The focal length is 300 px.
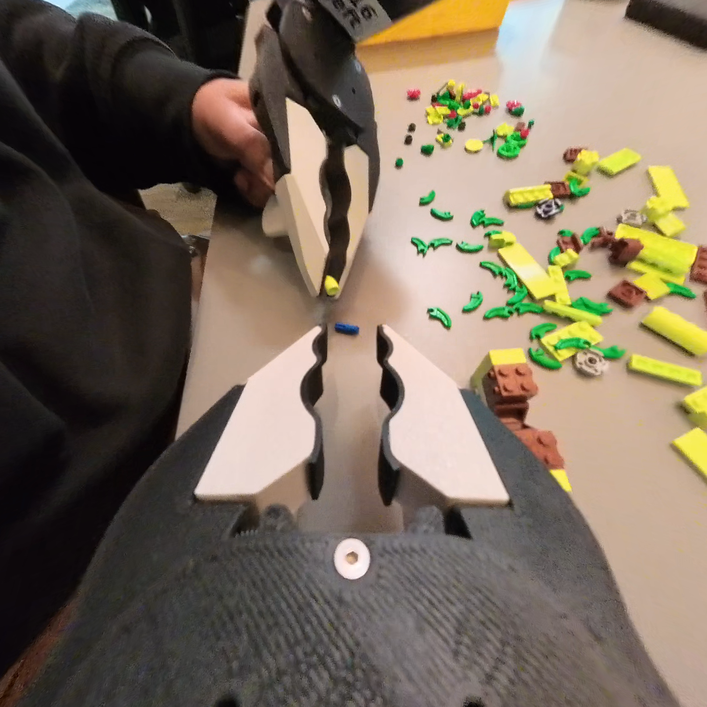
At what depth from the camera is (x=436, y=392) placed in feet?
0.301

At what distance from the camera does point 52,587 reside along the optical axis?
0.512 ft

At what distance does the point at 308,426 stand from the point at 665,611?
17.1cm

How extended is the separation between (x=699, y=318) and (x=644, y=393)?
7.0cm

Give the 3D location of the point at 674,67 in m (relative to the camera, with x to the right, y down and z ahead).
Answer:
(0.348, -0.310, 0.322)

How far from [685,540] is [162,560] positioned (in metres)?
0.205

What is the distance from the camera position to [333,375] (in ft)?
0.600

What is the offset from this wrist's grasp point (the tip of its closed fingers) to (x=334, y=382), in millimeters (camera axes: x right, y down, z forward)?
(-11, 32, 28)

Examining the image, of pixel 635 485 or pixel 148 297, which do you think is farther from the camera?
pixel 148 297

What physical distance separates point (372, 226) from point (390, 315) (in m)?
0.088

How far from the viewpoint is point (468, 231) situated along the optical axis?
0.759 feet

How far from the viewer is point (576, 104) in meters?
0.303

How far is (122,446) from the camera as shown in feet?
0.536

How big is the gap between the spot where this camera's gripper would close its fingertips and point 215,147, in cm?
16.9

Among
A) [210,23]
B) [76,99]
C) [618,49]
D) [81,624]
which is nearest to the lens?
[81,624]

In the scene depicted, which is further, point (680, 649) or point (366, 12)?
point (366, 12)

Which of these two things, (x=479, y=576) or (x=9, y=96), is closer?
(x=479, y=576)

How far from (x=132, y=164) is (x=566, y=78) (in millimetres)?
453

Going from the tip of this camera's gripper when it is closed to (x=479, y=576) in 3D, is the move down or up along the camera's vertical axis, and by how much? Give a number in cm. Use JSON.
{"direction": "down", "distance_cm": 5.0}

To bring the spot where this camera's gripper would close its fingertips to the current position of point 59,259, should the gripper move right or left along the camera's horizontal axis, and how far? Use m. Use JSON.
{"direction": "left", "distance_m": 0.163}

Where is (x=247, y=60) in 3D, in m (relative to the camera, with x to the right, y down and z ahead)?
(-0.143, -0.395, 0.400)

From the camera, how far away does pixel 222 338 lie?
0.660 ft

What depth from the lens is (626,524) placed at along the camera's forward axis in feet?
0.450

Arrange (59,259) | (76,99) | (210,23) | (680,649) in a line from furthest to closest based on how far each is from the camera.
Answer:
(210,23) > (76,99) > (59,259) > (680,649)

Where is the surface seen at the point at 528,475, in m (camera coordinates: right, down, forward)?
(0.040, 0.028, 0.068)

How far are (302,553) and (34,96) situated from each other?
36.2 centimetres

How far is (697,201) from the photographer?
228 mm
